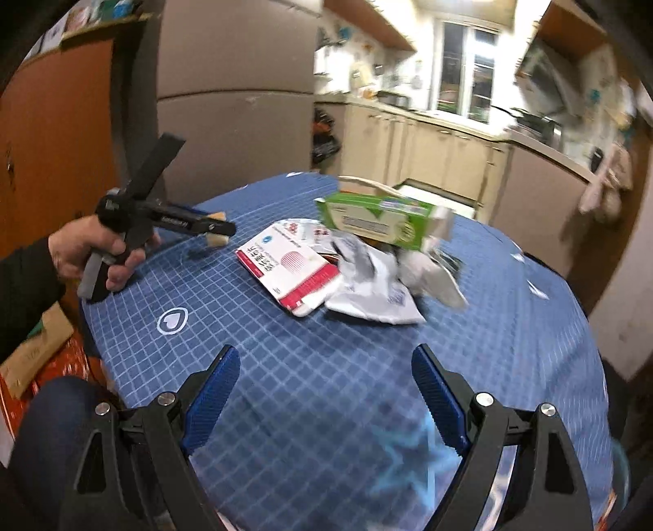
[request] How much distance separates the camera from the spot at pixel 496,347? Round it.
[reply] It's 20 cm away.
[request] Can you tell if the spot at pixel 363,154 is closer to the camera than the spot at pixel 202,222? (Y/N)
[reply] N.
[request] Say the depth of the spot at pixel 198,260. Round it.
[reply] 28 cm.
